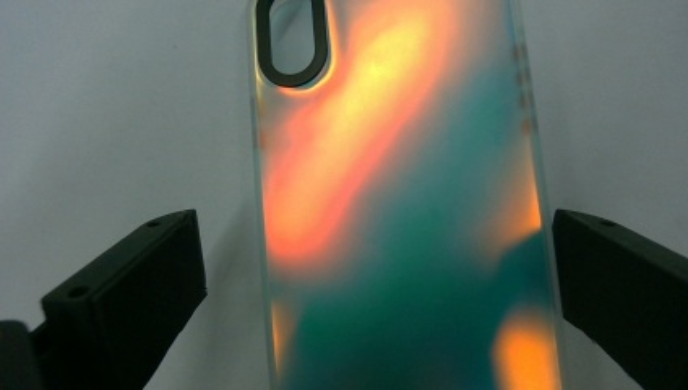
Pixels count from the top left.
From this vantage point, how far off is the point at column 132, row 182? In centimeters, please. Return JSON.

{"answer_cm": 11.5}

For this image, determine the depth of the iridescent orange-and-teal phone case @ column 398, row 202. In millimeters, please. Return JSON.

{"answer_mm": 89}

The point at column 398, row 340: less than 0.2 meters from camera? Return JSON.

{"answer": true}

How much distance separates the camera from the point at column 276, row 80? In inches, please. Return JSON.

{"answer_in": 4.3}

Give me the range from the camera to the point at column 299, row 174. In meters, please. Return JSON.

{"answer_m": 0.093}

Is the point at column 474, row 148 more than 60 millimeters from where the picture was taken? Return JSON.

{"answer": true}

